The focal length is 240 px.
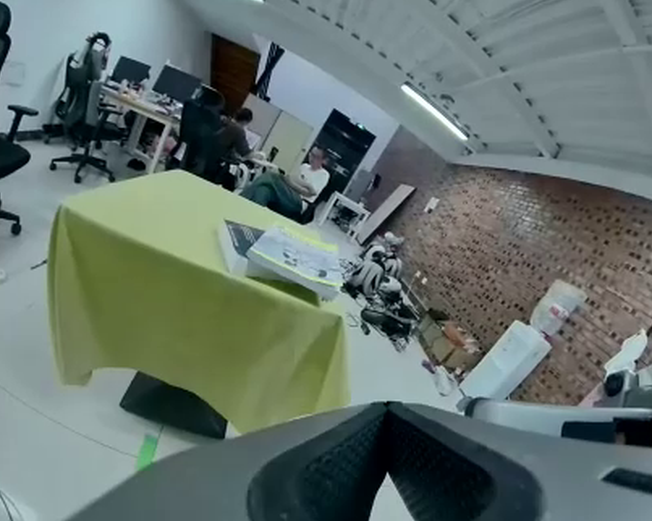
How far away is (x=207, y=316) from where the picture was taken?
0.470 meters

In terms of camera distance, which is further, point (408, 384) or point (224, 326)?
point (408, 384)

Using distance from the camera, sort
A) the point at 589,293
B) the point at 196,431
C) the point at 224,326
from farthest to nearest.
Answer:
the point at 589,293, the point at 196,431, the point at 224,326

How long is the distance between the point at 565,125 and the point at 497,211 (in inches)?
53.28

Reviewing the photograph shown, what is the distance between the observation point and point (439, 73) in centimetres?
264.7

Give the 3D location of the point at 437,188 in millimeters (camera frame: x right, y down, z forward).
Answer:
(2070, -1425, 4285)

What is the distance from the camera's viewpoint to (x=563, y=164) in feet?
6.405

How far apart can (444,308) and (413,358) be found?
1.189 meters

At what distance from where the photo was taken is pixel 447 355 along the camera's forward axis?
189.2 centimetres

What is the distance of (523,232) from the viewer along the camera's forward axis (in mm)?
2181

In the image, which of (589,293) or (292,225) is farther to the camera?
(589,293)

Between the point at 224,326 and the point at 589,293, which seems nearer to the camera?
the point at 224,326

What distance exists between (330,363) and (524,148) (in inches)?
154.71

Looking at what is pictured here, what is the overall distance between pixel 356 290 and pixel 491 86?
9.651 feet

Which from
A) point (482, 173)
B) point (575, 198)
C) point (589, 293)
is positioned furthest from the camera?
point (482, 173)

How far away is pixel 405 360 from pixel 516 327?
3.289ft

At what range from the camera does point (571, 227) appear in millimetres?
1643

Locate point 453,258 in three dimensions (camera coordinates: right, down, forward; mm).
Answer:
(1759, -60, 3092)

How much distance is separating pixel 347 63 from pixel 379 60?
61.4 cm

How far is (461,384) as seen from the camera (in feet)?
5.913

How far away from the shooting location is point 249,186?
7.879 feet

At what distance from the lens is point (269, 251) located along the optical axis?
49.5 centimetres

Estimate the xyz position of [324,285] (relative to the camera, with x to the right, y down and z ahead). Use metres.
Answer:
(-0.004, 0.049, 0.485)
